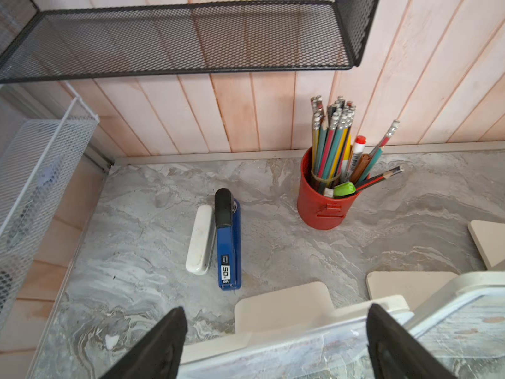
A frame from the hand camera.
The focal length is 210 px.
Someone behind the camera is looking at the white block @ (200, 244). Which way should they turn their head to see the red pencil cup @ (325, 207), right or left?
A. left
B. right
B.
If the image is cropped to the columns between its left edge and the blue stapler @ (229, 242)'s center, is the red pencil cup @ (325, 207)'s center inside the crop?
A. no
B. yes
A.
